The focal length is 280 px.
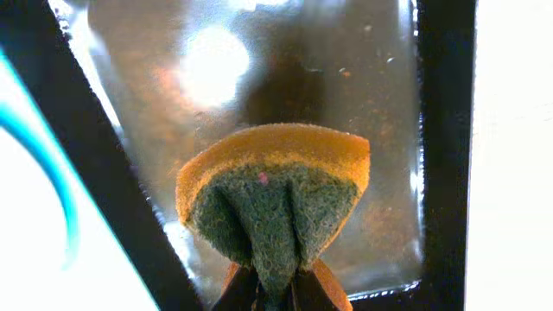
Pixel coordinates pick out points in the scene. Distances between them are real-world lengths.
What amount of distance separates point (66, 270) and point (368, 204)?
0.229 metres

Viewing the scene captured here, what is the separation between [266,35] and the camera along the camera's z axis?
0.143 meters

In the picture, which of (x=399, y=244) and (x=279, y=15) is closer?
(x=279, y=15)

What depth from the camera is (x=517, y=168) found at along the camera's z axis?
0.178 meters

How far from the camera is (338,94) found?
0.156m

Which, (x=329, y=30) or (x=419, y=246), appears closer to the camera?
(x=329, y=30)

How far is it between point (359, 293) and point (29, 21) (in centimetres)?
26.1

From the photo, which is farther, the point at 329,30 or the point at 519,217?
the point at 519,217

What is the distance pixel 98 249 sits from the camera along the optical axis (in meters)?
0.202

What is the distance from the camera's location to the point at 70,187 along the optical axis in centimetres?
18.1

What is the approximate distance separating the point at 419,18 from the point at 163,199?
18.0 centimetres

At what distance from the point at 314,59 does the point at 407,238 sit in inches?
5.49

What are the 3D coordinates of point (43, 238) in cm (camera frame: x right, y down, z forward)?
(-16.5, 6.0, 19.9)

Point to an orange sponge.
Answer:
(272,203)

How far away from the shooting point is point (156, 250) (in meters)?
0.183

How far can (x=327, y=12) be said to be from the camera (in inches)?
5.46

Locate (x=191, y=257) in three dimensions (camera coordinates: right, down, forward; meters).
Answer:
(-0.060, 0.075, 0.203)

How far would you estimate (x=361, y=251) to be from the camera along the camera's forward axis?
0.663ft
